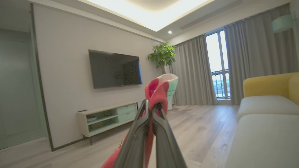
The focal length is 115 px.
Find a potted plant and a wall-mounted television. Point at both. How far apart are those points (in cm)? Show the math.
Potted plant: at (162, 54), depth ≈ 315.4 cm
Wall-mounted television: at (114, 68), depth ≈ 240.8 cm
Offset across the image ≈ 121.9 cm
Depth offset = 315.4 - 240.8 = 74.6 cm
Total distance = sqrt(offset across the image^2 + depth offset^2) = sqrt(121.9^2 + 74.6^2) = 142.9 cm
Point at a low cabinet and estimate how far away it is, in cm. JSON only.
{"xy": [105, 116], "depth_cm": 206.6}
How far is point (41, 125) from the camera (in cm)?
241.1
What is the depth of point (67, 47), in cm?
191.5
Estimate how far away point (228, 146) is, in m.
1.195
